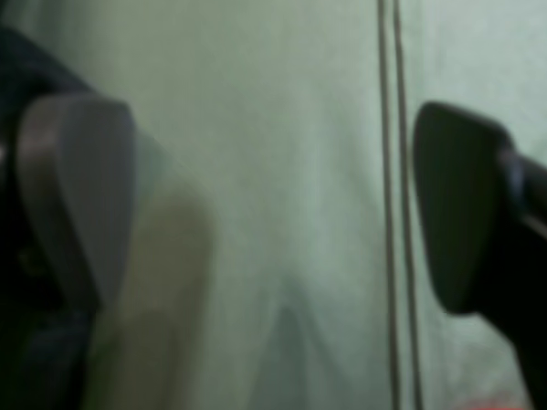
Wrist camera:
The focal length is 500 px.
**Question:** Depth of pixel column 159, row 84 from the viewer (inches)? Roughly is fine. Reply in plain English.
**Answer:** Pixel column 159, row 84 lies at roughly 7in from the camera.

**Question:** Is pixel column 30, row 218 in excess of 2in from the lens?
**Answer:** Yes.

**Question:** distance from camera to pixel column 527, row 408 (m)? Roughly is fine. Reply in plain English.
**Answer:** Pixel column 527, row 408 is at a depth of 0.18m.

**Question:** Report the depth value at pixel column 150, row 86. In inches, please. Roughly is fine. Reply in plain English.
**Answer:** Relative to the camera, pixel column 150, row 86 sits at a depth of 7in.

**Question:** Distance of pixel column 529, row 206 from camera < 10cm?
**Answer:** Yes.

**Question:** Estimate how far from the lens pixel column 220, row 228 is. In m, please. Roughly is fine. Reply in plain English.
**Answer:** Pixel column 220, row 228 has a depth from the camera of 0.17m.

